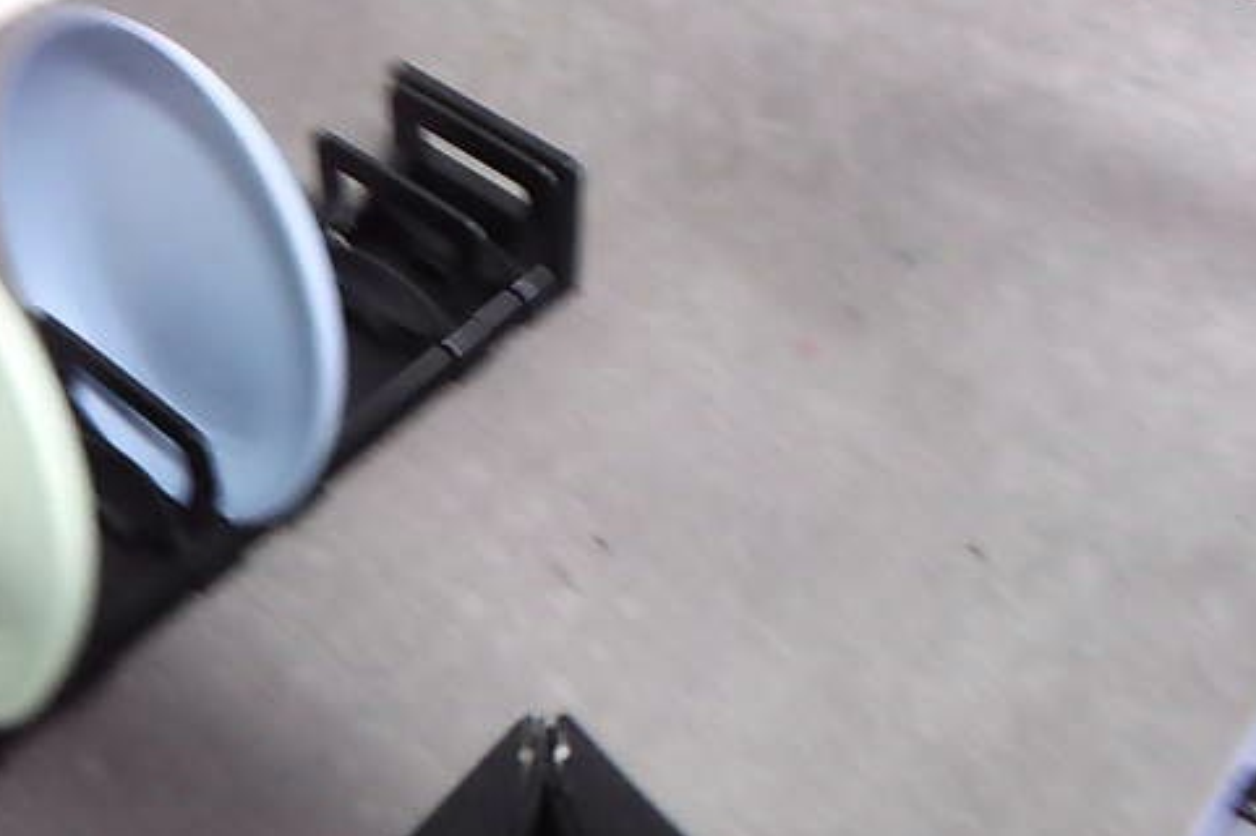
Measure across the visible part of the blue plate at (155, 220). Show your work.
Physical size ≈ 19.0 cm
Opposite edges: (8, 68), (340, 422)
Apparent size = sqrt((340 - 8)^2 + (422 - 68)^2) = 485 px
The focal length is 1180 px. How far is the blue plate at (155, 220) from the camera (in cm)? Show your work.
Distance from the camera = focal length * physical size / apparent size = 1180 * 19.0 / 485 = 46.2 cm
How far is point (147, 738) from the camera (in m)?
0.470
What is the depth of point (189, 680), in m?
0.484
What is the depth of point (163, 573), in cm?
49.2
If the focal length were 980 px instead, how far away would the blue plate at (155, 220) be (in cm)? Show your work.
Distance from the camera = focal length * physical size / apparent size = 980 * 19.0 / 485 = 38.4 cm
